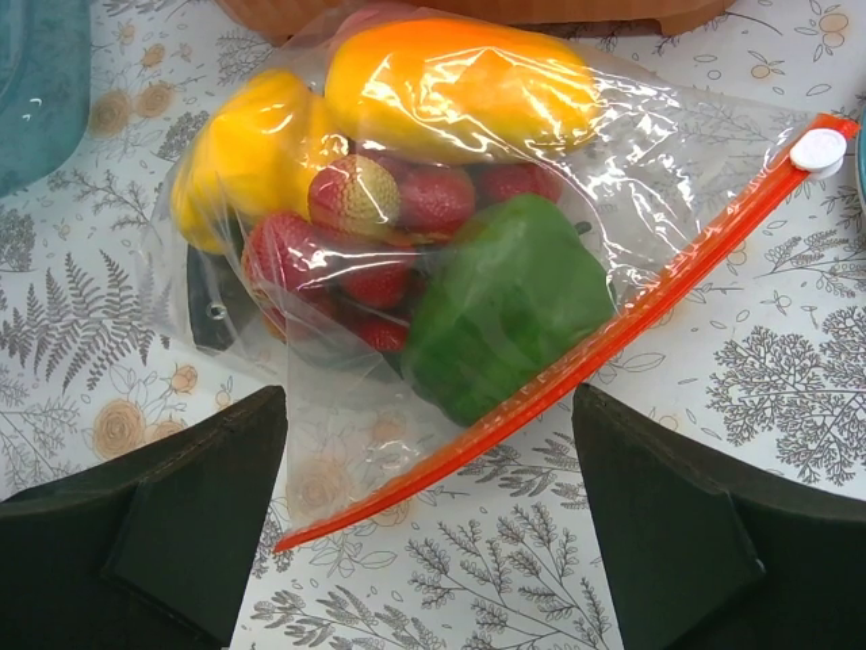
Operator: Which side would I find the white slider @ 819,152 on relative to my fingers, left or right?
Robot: right
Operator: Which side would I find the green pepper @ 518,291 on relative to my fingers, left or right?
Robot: right
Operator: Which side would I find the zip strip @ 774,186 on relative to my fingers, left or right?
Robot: right
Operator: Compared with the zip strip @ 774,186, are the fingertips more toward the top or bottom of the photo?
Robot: Bottom
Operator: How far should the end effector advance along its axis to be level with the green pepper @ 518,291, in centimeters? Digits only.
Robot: 5.2
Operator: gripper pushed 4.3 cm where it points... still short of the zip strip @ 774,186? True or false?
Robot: True
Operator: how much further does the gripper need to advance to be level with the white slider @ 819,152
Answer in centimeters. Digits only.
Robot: 7.9
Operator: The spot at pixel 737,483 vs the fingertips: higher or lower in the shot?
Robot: Lower
